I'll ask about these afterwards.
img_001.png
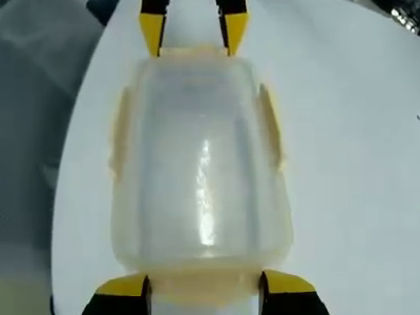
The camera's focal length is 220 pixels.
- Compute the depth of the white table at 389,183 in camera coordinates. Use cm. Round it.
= 23
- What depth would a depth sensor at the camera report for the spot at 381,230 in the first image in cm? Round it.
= 20
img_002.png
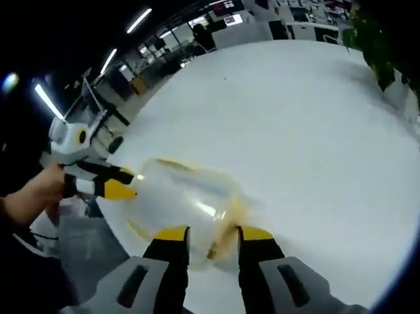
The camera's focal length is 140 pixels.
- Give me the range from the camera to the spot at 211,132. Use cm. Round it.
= 30
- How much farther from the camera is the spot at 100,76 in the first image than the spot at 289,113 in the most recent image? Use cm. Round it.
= 4
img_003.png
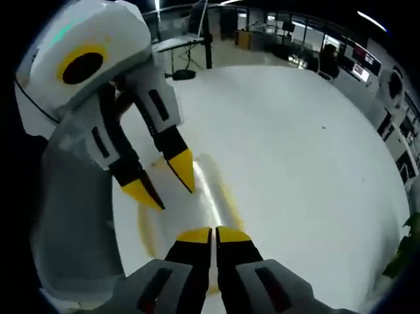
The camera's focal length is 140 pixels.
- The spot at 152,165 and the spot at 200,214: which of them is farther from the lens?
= spot at 152,165
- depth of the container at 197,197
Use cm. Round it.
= 23
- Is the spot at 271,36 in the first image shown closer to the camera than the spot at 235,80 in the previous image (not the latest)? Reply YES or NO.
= YES
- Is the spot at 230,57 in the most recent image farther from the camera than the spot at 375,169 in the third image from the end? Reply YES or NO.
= YES
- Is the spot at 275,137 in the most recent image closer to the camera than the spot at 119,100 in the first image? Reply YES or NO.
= NO
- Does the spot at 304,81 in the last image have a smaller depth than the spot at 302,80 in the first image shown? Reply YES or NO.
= NO
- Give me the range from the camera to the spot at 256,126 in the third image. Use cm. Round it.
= 32
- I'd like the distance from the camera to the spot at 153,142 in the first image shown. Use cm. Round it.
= 20
